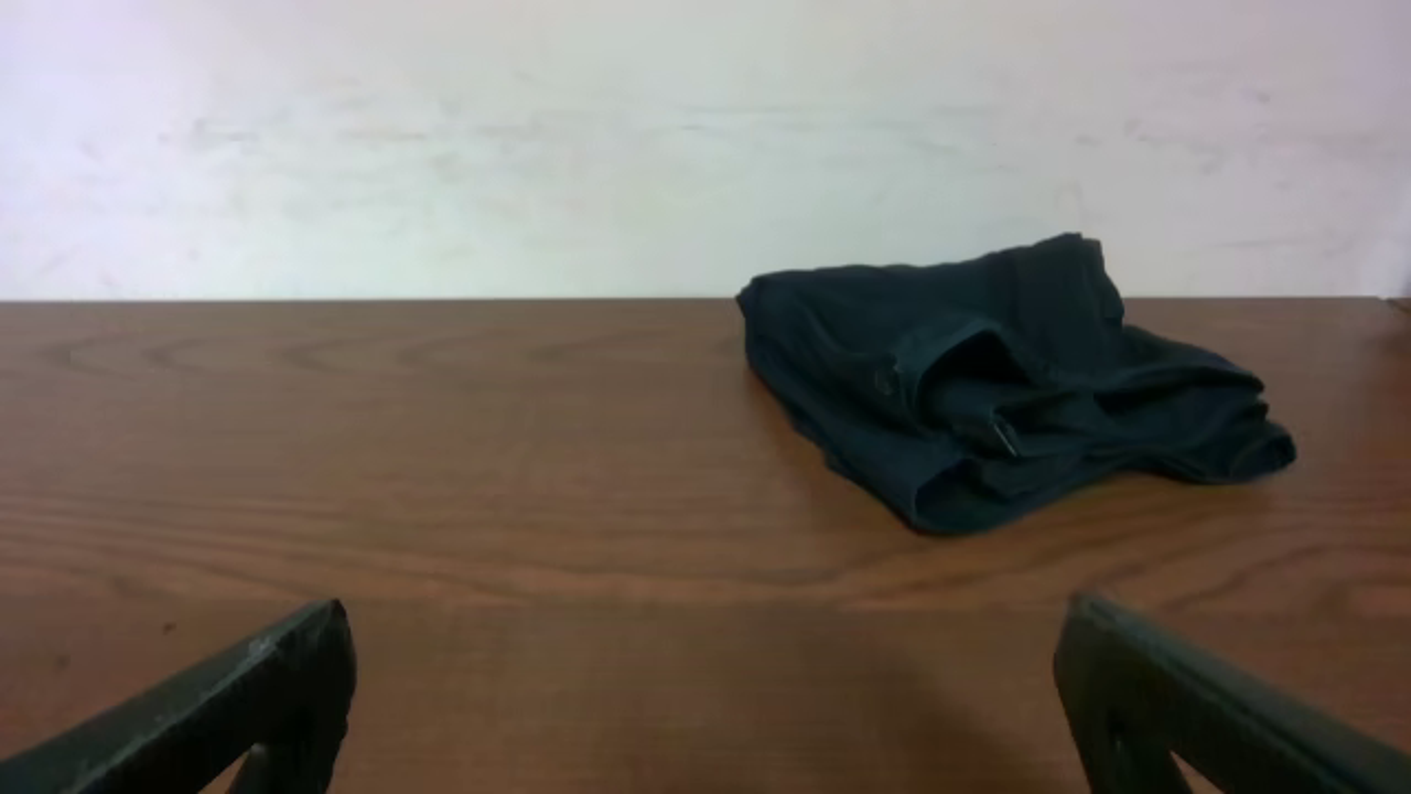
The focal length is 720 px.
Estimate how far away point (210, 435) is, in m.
0.452
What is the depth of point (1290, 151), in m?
0.547
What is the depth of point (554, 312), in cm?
60.4
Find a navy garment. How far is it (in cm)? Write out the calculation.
Pixel: (1004, 378)
Edge pixels: (787, 414), (1220, 356)
Size in pixels = √((1220 - 787)² + (414 - 356)²) = 437 px
Actual size ≈ 24.1 cm
Distance = focal length · actual size / size in pixels = 720 · 24.1 / 437 = 39.7 cm
